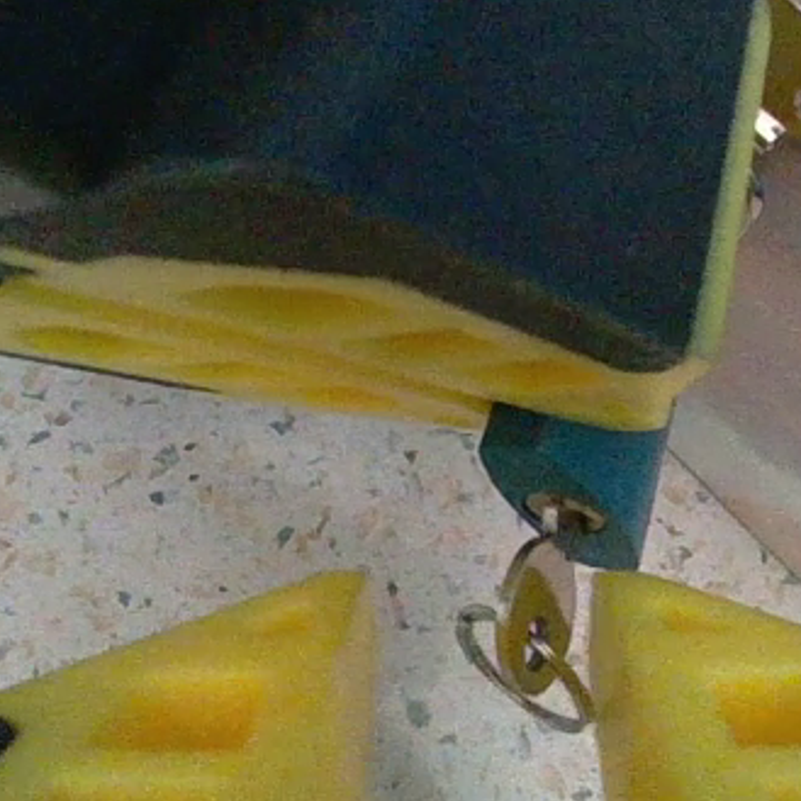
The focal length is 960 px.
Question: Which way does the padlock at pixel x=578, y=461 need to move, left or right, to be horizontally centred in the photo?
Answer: left

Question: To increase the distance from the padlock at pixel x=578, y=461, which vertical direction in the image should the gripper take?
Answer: down

